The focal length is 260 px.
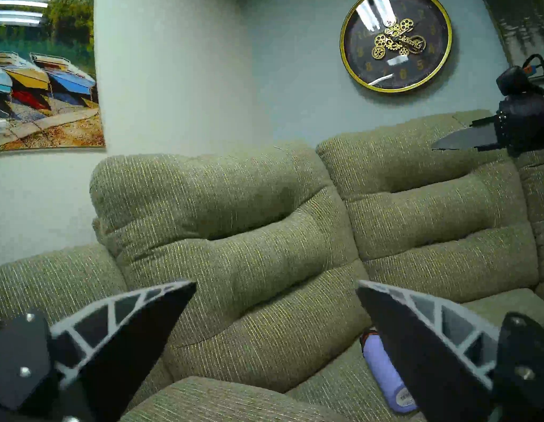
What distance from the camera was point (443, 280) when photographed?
2.455 feet

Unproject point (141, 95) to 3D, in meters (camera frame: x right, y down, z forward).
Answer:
(-0.544, -0.483, 1.018)

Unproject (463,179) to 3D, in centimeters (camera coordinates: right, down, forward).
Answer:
(67.4, -11.3, 83.8)

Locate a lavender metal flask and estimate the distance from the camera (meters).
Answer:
(388,375), 0.435 meters

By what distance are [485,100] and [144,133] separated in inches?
61.66

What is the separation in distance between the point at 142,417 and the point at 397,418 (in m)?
0.43

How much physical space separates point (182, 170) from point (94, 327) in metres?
0.61

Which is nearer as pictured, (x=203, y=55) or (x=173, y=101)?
(x=173, y=101)

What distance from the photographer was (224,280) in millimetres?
592

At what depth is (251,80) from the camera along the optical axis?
1.70 metres

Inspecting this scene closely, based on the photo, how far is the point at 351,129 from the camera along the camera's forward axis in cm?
148.5

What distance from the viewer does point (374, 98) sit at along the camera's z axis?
4.535ft

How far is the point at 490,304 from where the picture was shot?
659 mm

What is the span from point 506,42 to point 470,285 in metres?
1.15

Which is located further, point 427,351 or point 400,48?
point 400,48

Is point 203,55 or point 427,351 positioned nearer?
point 427,351

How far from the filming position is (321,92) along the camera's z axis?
154.4cm

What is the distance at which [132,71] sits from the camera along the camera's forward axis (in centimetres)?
99.3
